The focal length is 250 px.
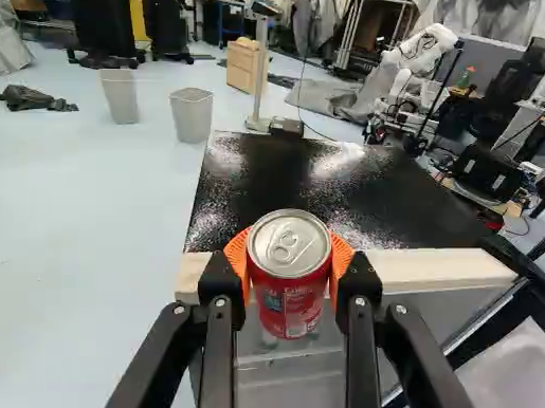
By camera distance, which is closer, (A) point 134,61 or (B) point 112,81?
(B) point 112,81

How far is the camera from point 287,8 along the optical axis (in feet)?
22.61

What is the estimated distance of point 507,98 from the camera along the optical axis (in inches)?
72.69

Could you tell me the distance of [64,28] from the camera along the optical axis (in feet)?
13.54

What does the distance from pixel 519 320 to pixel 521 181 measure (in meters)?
1.31

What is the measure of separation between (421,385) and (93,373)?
3.524ft

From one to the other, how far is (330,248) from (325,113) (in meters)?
3.42

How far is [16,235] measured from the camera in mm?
1223

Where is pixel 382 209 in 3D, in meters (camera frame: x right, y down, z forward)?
(0.179, 0.009, 0.398)

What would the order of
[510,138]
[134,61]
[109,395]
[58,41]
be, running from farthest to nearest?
[58,41] → [134,61] → [510,138] → [109,395]

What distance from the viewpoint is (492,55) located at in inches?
98.15

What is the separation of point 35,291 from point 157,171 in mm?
935

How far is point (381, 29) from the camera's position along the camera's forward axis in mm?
4338

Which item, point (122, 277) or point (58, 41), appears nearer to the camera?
point (122, 277)

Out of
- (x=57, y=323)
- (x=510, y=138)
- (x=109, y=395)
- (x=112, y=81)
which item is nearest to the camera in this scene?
(x=109, y=395)

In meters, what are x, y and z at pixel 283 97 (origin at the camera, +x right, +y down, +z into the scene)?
(0.162, -1.558, 3.653)

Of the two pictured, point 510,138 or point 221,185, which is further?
point 510,138

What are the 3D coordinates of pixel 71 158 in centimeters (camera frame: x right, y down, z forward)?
(-132.5, -30.8, 176.5)

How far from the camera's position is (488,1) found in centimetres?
284.1

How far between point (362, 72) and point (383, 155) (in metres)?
5.67

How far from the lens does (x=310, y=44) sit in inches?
276.32

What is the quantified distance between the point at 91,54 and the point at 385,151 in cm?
438.2

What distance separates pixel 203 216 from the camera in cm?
35.0
